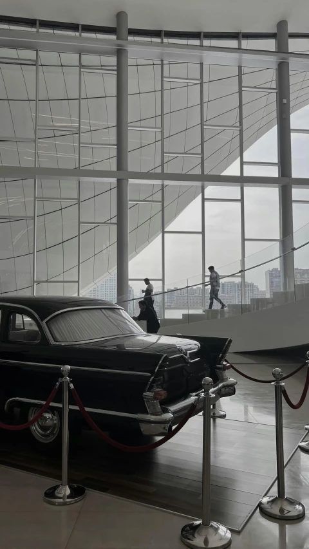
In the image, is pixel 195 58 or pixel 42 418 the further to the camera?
pixel 195 58

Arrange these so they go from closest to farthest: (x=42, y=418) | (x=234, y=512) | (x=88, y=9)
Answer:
(x=234, y=512) → (x=42, y=418) → (x=88, y=9)

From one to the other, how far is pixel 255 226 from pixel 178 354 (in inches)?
494

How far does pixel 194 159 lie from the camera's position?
16.1 meters

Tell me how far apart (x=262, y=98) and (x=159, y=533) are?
16.8m

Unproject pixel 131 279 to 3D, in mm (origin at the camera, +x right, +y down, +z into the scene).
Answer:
(-804, 181, 15352)

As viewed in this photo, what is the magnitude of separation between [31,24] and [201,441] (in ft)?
51.9

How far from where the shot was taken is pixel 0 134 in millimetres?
15445

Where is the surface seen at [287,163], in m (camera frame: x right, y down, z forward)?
(4.67, -3.91, 15.32)

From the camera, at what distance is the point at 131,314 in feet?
40.8

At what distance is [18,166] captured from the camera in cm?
1440

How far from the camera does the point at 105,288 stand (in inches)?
605

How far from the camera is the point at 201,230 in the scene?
52.5 feet

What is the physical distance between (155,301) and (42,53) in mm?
10116

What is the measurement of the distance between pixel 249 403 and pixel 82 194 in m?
10.9

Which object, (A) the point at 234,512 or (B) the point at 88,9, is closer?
(A) the point at 234,512

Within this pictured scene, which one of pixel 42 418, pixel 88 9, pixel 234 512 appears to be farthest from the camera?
pixel 88 9

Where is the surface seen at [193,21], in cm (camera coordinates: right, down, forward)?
(139, -900, 1553)

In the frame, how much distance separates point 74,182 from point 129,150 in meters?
2.36

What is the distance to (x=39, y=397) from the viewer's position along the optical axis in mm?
4410

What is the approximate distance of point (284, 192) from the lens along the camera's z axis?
15297 millimetres

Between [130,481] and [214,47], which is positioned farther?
[214,47]

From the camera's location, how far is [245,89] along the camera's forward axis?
55.0 ft
